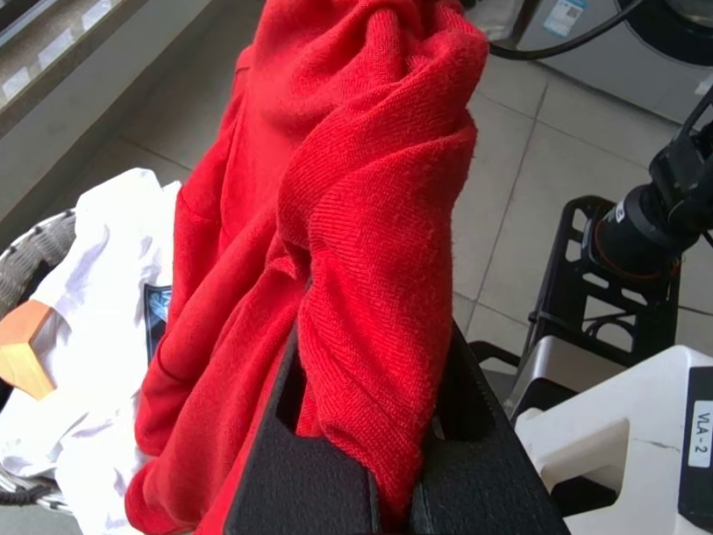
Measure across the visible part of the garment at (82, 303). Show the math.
Physical size ≈ 36.5 cm
Edges: (62, 491), (95, 187)
Size in pixels = sqrt((95 - 62)^2 + (491 - 187)^2) = 306 px
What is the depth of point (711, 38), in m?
1.258
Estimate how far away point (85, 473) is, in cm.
58.0
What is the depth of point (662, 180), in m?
0.559
